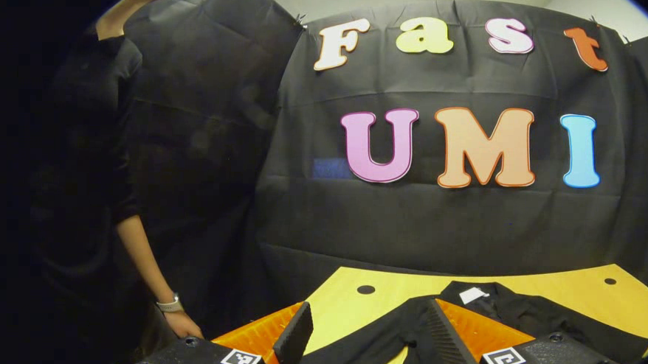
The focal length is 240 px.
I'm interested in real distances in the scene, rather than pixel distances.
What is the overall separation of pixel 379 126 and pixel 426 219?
16.83 inches

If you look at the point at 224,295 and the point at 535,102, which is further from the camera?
the point at 224,295

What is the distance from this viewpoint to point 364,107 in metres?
0.869

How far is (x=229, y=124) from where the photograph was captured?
82.9 centimetres

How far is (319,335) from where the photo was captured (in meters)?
0.406

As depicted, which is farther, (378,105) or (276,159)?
(276,159)

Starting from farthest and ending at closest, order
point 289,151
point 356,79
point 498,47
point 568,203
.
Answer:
point 289,151 → point 356,79 → point 498,47 → point 568,203

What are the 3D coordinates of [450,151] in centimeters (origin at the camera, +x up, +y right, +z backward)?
(12.1, 41.3, -68.6)

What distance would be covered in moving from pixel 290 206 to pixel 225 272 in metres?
0.420

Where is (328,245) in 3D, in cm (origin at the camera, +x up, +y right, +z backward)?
(-29.5, 1.3, -92.6)

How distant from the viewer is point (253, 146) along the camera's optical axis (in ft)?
3.168

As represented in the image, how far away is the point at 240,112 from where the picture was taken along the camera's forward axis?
0.873 metres

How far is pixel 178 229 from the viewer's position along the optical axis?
2.030 feet

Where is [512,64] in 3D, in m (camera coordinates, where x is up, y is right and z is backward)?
(0.507, 0.635, -0.526)

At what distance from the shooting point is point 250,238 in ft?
3.080

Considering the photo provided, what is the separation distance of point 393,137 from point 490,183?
0.394 metres

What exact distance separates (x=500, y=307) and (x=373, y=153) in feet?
2.361

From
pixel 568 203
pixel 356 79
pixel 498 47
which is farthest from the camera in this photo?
pixel 356 79

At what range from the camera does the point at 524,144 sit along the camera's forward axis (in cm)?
54.2

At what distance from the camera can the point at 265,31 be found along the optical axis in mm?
886

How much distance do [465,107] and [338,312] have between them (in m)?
0.815

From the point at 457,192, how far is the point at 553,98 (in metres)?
0.554
